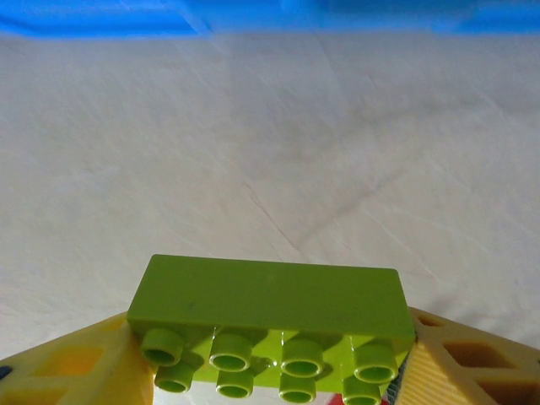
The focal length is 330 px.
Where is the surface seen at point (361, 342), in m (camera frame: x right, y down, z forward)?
(0.021, 0.031, 0.073)

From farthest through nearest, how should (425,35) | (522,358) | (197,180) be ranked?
(197,180), (425,35), (522,358)

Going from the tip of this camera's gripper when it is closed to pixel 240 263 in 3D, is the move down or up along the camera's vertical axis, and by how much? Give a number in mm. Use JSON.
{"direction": "up", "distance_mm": 20}

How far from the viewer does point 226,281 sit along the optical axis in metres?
0.080

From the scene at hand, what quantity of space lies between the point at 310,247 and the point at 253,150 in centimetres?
5.8

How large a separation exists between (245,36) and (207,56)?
0.019 meters

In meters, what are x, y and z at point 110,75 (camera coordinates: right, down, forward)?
(-0.074, -0.061, 0.157)

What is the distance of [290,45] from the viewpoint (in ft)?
0.478

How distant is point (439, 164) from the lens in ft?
0.505

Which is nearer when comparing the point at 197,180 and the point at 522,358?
the point at 522,358

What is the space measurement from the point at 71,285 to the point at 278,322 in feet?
0.557

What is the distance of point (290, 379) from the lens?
8.2 cm

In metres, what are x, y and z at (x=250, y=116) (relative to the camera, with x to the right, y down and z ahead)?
(-0.007, -0.041, 0.156)

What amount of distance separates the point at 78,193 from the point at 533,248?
23.4 centimetres

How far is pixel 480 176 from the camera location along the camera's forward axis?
6.06 inches

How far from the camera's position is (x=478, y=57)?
140mm

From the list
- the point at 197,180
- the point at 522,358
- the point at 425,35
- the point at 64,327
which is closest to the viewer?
the point at 522,358

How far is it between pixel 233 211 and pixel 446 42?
12.2 centimetres

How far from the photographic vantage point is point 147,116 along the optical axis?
0.528ft

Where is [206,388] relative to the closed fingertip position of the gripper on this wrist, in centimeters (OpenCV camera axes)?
(-3.9, 8.1, 11.3)

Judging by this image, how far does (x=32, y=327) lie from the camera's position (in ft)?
0.675

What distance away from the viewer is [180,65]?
0.501 feet

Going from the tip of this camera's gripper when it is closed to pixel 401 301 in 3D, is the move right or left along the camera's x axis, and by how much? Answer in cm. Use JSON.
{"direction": "right", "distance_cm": 3.1}

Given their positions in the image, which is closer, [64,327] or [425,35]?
[425,35]

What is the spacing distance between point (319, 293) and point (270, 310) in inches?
0.50

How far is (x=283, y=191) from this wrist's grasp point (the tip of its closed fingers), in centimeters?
8.4
